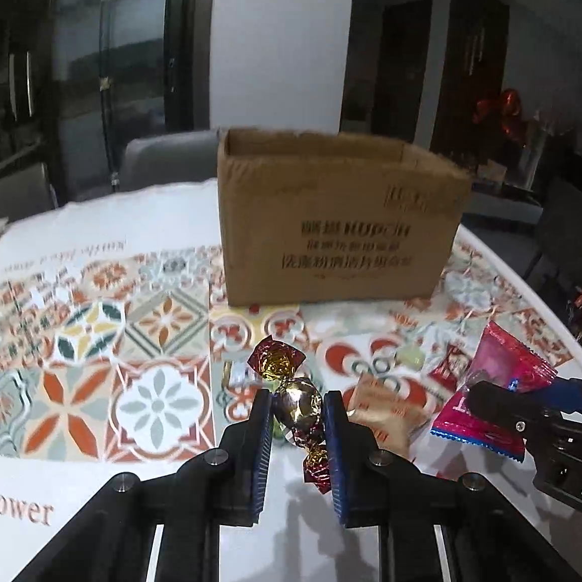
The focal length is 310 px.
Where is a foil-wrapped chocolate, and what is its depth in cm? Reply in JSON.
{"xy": [297, 400], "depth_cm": 11.2}
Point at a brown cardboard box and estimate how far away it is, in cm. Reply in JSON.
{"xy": [345, 216], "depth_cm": 24.9}
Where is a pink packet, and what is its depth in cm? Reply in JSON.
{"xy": [504, 361], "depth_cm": 14.8}
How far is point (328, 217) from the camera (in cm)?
24.8
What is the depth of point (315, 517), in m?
0.170
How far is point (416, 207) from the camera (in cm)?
25.0
